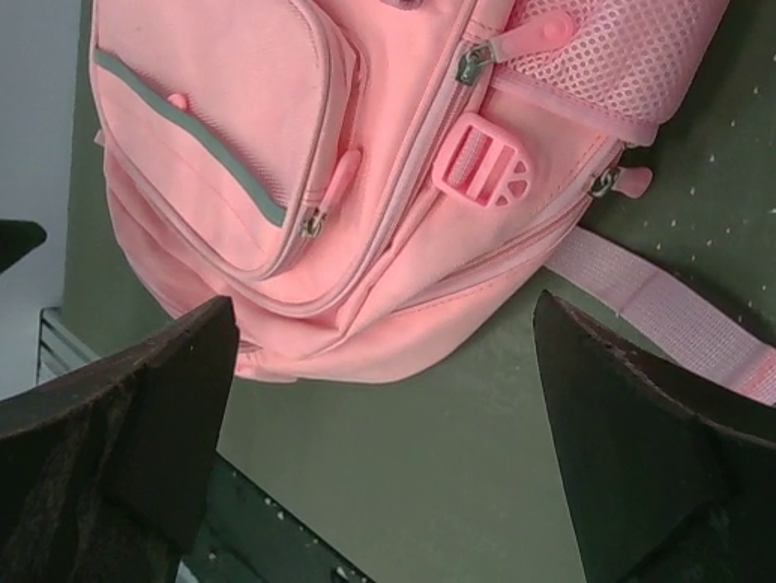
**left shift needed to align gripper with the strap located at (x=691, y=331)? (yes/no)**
No.

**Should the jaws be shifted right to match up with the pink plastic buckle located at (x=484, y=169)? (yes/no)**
Yes.

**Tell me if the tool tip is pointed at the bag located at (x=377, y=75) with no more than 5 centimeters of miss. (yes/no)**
Yes.

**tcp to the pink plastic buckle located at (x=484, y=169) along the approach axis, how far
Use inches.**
About 3.5 inches.

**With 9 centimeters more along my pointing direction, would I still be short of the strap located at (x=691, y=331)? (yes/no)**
No.

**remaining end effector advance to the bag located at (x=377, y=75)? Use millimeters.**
About 124 millimeters.

